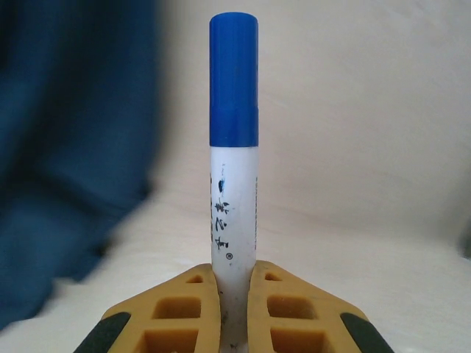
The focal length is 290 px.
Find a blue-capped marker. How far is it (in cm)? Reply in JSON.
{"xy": [232, 29], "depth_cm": 6.9}
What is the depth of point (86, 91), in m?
0.186
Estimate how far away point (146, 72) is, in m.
0.181
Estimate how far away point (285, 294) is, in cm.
7.2
